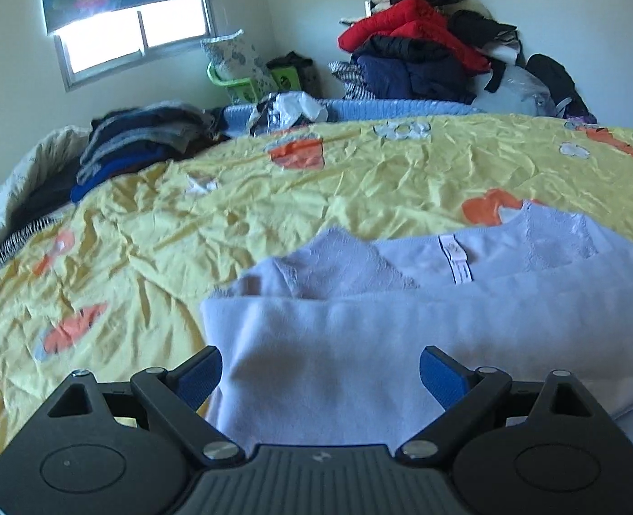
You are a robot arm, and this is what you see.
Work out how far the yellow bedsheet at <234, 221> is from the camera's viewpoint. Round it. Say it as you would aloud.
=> thirty-five centimetres
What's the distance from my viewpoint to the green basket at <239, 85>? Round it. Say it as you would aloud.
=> one hundred seventy-nine centimetres
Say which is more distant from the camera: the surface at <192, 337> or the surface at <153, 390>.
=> the surface at <192, 337>
